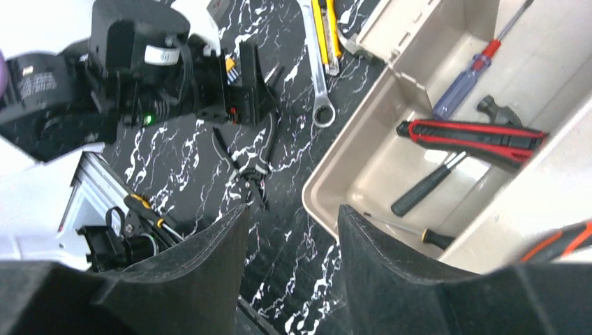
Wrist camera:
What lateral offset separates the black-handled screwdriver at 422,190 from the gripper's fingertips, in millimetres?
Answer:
156 millimetres to the right
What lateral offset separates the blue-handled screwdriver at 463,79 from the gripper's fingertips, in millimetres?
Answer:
194 millimetres to the right
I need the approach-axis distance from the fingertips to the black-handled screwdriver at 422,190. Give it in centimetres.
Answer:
12.3 centimetres
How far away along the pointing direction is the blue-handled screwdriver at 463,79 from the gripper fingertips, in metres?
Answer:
0.204 metres
